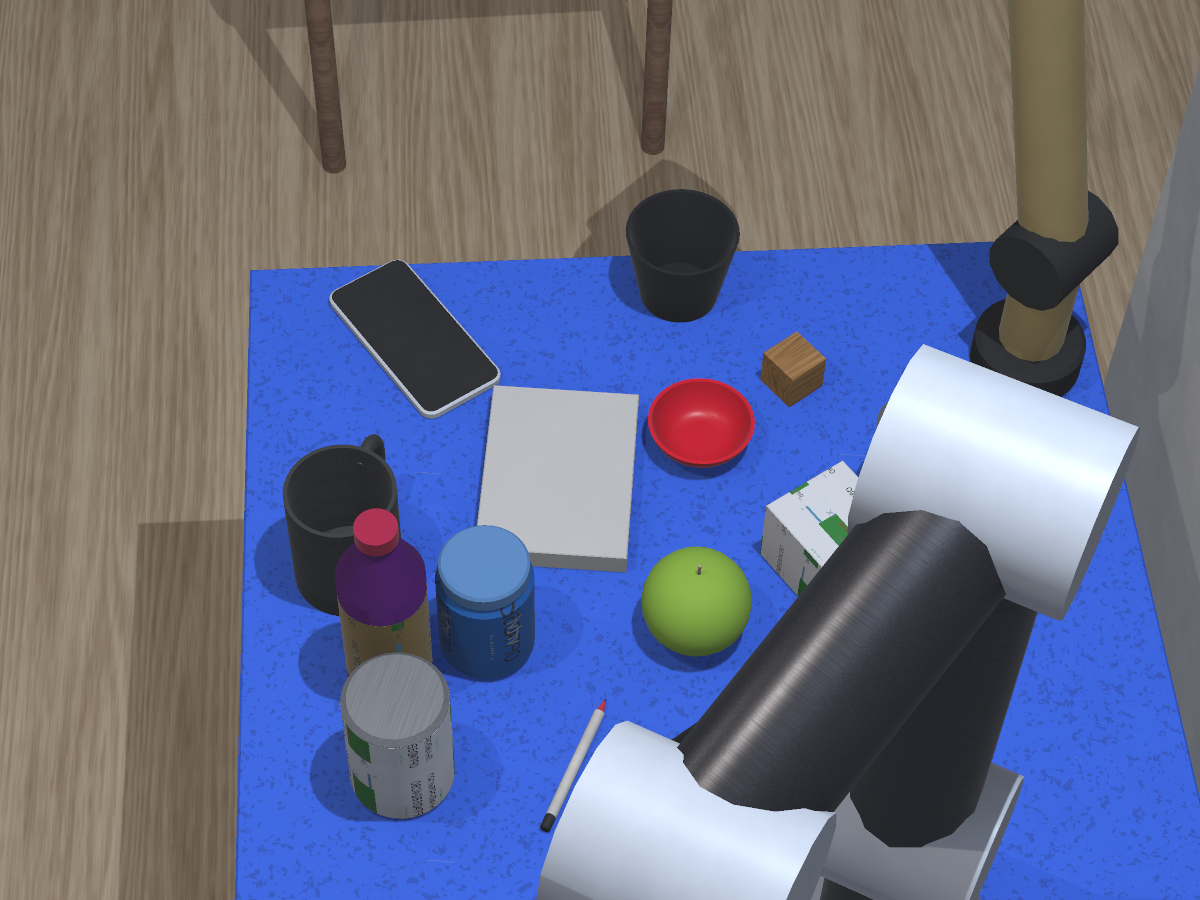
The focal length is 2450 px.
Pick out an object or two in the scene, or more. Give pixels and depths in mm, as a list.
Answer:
- bowl [701, 422]: 1921 mm
- can [398, 735]: 1631 mm

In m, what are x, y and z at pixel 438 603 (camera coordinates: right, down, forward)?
(-0.115, 0.109, 1.737)

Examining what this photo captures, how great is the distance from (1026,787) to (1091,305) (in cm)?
115.8

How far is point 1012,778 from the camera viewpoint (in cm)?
150.2

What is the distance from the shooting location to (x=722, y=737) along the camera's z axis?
1.206m

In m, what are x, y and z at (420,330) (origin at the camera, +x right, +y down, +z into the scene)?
(-0.144, -0.096, 1.965)

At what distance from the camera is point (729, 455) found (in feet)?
6.146

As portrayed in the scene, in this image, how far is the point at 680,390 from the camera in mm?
1916

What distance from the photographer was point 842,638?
1204 millimetres

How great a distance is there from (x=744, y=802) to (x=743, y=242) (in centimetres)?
170.3

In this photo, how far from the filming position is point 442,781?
5.579 ft

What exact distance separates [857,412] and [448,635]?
1.300ft

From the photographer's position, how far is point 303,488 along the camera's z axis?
179.1 cm

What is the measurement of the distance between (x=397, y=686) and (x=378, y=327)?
1.337 ft

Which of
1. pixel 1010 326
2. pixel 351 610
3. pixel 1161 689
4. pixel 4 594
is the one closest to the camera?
pixel 351 610

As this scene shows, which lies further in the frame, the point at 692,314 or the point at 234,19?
the point at 234,19

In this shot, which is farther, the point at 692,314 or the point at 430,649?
the point at 692,314

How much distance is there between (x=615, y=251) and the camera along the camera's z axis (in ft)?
9.282
